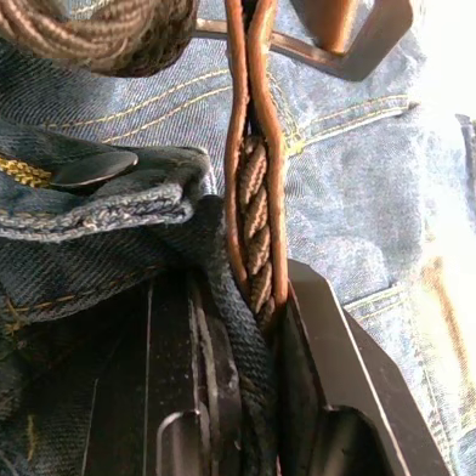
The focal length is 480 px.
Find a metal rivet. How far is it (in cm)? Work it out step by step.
Position in the image: (103, 166)
Endpoints: (51, 181), (138, 157)
Apparent span = √((138 - 51)² + (181 - 157)²) = 90 px
True span ≈ 1.6 cm
Depth = focal length · true span / apparent span = 480 · 1.6 / 90 = 8.5 cm
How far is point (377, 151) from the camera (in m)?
0.262
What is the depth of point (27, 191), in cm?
7.6
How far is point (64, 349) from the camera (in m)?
0.099
